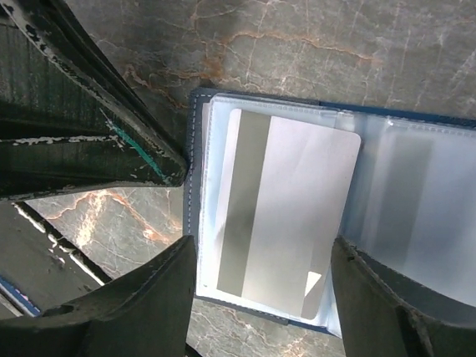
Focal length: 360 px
required lateral move for the frontmost card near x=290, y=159	Right
the wallet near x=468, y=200 fingertip range	8 cm
tool tip to the frontmost card along axis	3 cm
